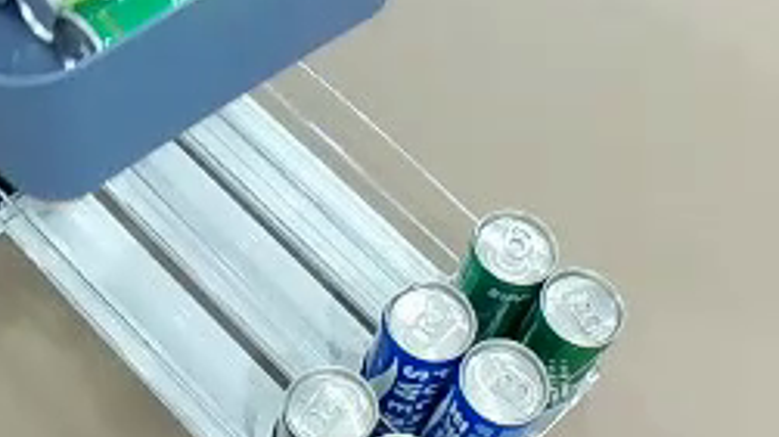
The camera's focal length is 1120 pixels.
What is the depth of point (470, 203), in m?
0.821
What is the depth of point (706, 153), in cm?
86.9
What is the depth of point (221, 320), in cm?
75.9
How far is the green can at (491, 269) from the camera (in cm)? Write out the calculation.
Actual size: about 4.5 cm
Edge pixels: (467, 257), (536, 293)
Apparent size = sqrt((536 - 467)^2 + (293 - 257)^2) = 78 px
Distance = focal length * actual size / apparent size = 1120 * 4.5 / 78 = 64.6 cm
